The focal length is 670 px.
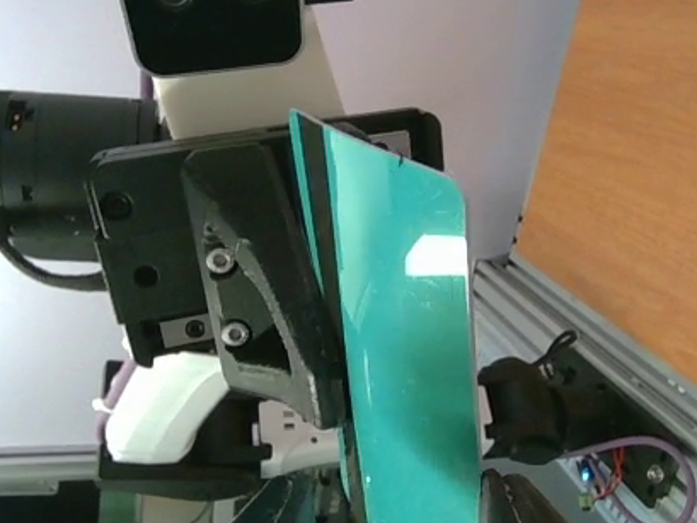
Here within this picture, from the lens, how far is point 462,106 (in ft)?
2.669

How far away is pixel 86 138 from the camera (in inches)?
9.80

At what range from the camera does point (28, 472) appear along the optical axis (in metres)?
0.813

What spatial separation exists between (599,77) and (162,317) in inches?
24.56

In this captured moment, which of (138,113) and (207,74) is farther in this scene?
(138,113)

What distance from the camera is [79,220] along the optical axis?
0.837 feet

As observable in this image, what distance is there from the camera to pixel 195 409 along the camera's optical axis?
418 millimetres

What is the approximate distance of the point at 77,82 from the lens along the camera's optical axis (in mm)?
658

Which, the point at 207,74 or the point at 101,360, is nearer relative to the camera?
the point at 207,74

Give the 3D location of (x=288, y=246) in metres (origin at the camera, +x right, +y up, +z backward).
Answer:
(-0.012, 0.003, -0.140)

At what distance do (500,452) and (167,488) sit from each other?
10.92 inches

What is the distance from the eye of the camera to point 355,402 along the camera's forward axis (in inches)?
4.70

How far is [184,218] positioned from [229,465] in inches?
14.94

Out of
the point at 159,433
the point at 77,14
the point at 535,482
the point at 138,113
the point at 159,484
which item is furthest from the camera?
the point at 535,482

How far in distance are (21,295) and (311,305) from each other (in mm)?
691

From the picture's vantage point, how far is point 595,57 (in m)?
0.697

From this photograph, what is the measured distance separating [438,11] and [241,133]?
0.642 metres

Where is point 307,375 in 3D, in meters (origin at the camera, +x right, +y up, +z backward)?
(-0.007, -0.021, -0.122)

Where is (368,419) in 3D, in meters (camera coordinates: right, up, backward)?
(0.004, -0.027, -0.113)

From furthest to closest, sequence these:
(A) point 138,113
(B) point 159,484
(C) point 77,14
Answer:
(C) point 77,14
(B) point 159,484
(A) point 138,113

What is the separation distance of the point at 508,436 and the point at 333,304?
1.610ft

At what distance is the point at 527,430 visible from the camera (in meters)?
0.568

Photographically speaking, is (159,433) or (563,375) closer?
(159,433)
